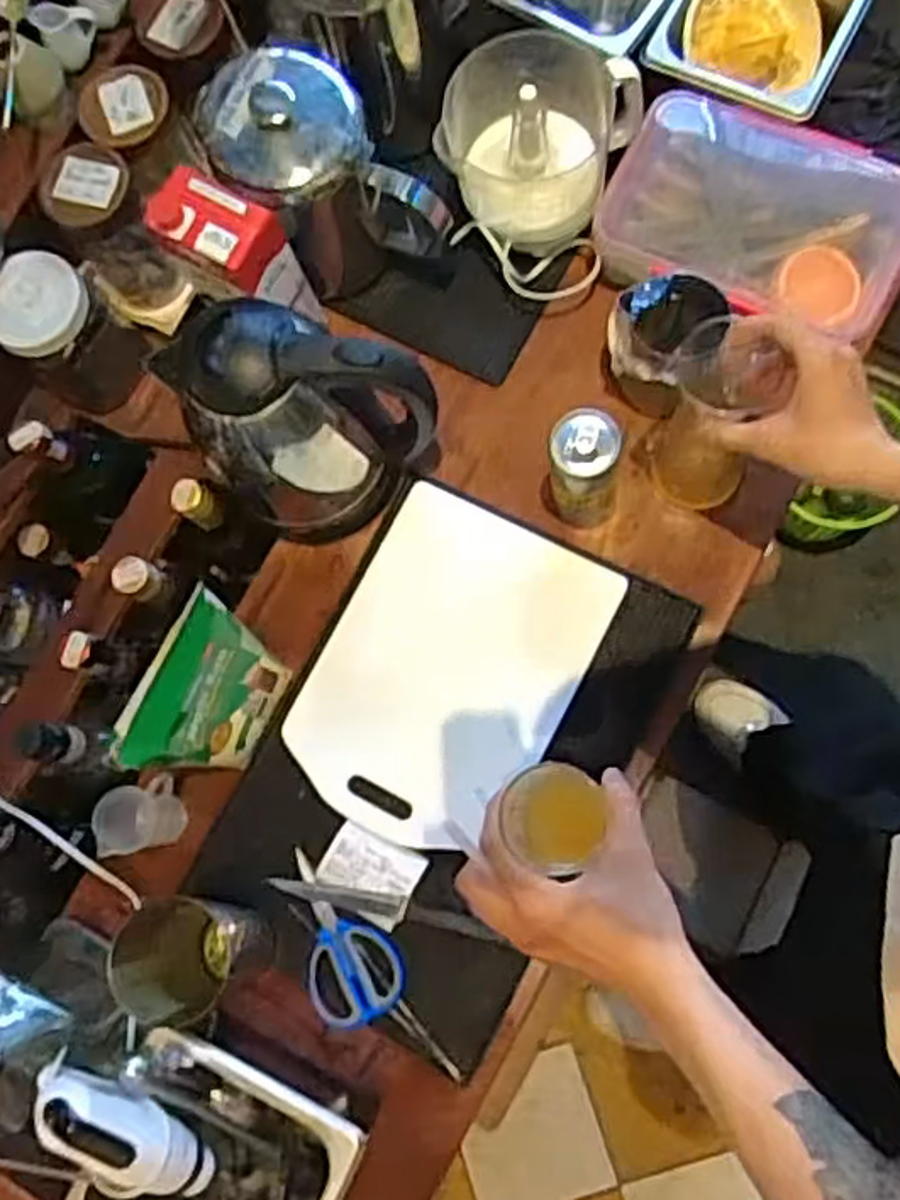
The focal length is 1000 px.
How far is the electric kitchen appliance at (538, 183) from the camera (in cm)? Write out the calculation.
Opposite edges: (581, 42), (510, 291)
Physical size ≈ 23.4 cm
Size in the image = sqrt((581 - 510)^2 + (291 - 42)^2) = 259 px
Distance = focal length * physical size / size in the image = 1000 * 23.4 / 259 = 90.3 cm
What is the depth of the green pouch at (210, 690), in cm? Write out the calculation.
Opposite edges: (222, 601), (122, 771)
Physical size ≈ 15.9 cm
Size in the image = sqrt((222 - 122)^2 + (771 - 601)^2) = 197 px
Distance = focal length * physical size / size in the image = 1000 * 15.9 / 197 = 80.7 cm
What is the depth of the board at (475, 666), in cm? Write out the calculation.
Opposite edges: (526, 528), (363, 830)
Physical size ≈ 30.4 cm
Size in the image = sqrt((526 - 363)^2 + (830 - 528)^2) = 343 px
Distance = focal length * physical size / size in the image = 1000 * 30.4 / 343 = 88.6 cm
